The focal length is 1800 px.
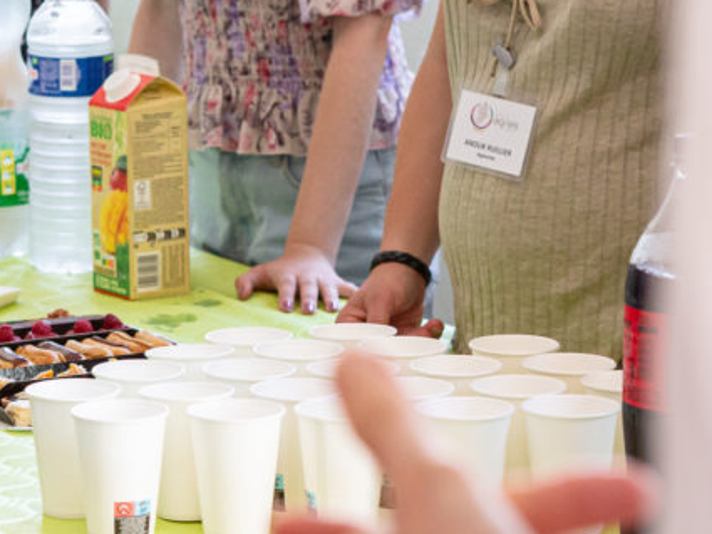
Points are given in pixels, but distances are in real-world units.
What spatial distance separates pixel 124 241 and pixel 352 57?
51 centimetres

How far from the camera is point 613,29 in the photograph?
179 centimetres

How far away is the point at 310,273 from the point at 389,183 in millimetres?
557

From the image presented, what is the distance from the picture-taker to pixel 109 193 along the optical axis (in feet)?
6.50

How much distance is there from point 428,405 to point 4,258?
1.08 m

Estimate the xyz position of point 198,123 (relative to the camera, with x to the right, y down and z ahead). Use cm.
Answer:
(-23, -21, 259)

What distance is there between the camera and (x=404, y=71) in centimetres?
265

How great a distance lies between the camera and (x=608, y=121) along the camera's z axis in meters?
1.83

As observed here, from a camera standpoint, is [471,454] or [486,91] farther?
[486,91]

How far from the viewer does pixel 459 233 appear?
196 centimetres

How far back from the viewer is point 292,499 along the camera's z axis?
132 centimetres

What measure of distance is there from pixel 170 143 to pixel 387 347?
545mm

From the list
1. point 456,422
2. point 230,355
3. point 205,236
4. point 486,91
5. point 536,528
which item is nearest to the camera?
point 536,528

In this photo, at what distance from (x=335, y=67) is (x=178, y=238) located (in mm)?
439

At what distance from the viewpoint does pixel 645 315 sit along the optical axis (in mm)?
1160

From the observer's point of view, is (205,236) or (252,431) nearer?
(252,431)

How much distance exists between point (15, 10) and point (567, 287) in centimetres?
86

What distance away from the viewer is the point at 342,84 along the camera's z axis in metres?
2.35

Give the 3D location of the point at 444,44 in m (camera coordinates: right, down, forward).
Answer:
(0.10, -0.25, 2.10)

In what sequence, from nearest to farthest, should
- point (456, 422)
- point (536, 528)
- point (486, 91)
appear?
point (536, 528) < point (456, 422) < point (486, 91)

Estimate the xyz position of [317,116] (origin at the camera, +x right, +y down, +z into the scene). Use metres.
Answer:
(-0.05, -0.20, 2.37)

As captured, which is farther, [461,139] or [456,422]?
[461,139]

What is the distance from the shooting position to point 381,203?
8.55ft
